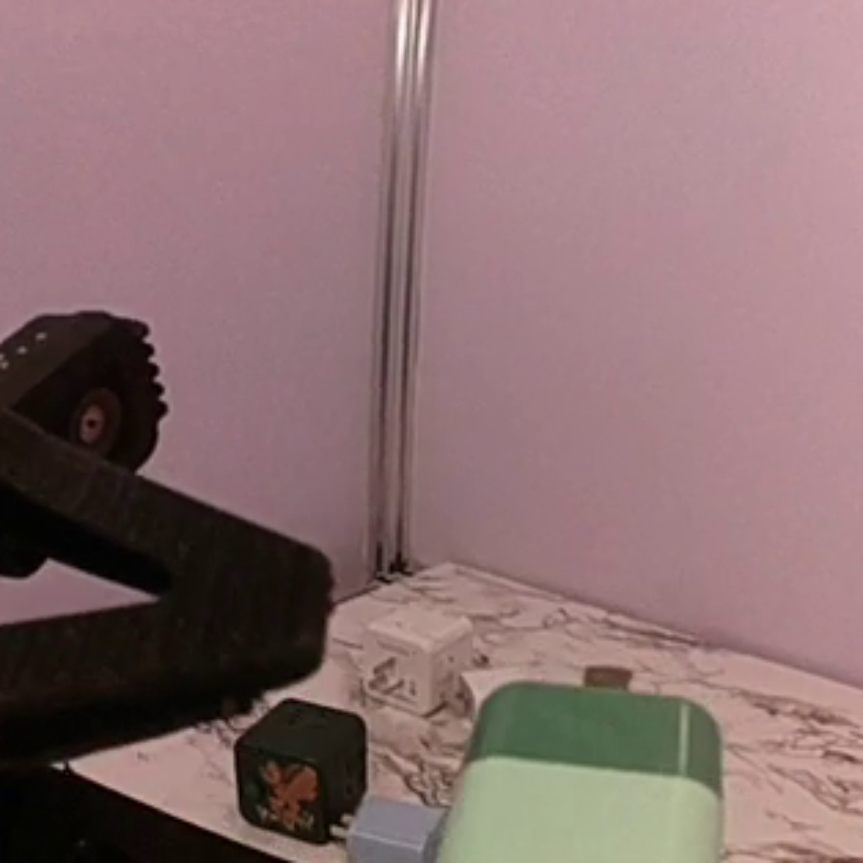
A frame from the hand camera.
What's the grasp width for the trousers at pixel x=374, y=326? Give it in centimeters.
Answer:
Not visible.
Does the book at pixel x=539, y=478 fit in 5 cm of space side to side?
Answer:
Book not visible.
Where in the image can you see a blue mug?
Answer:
Not in this picture.
